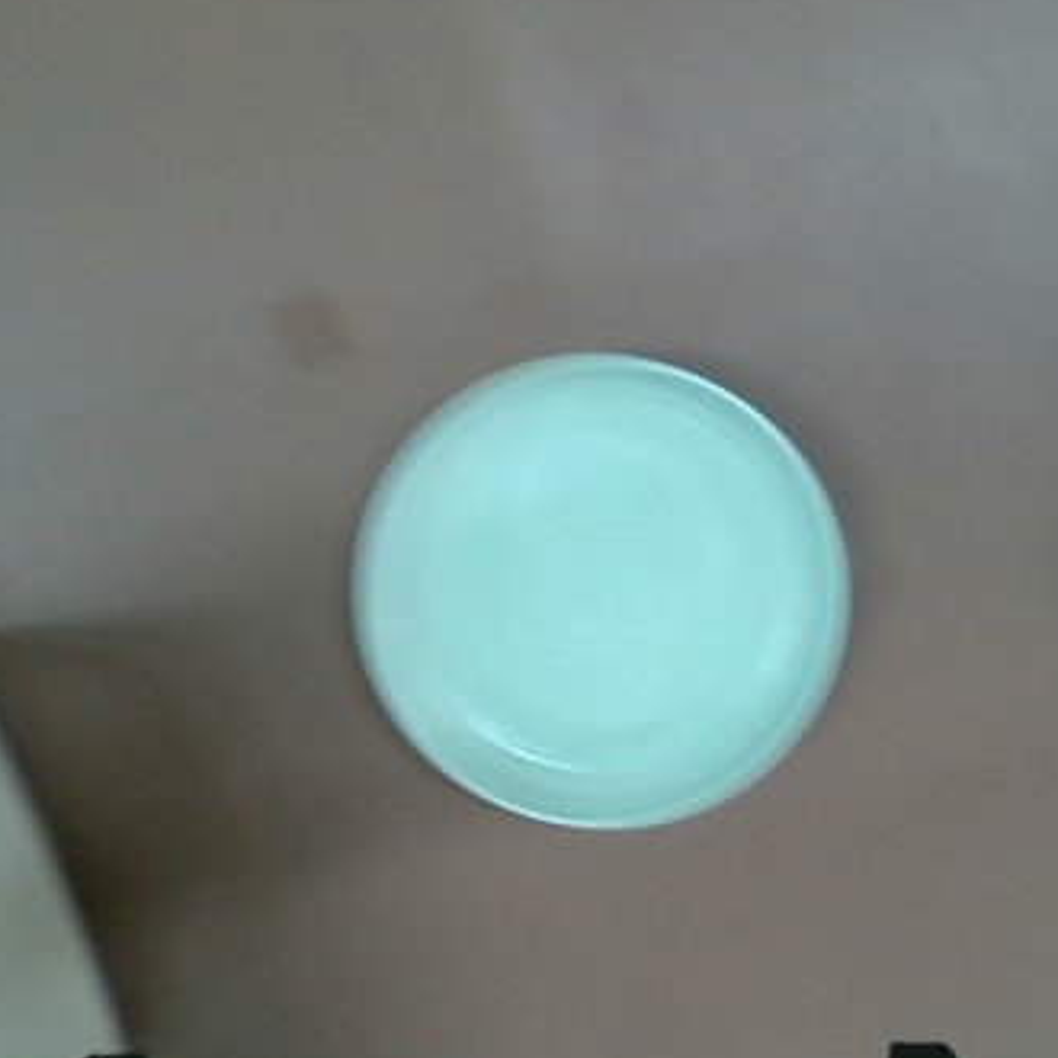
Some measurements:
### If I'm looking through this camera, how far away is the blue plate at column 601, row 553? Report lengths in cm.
52.9 cm

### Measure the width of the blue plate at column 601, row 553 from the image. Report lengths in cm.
20.7 cm

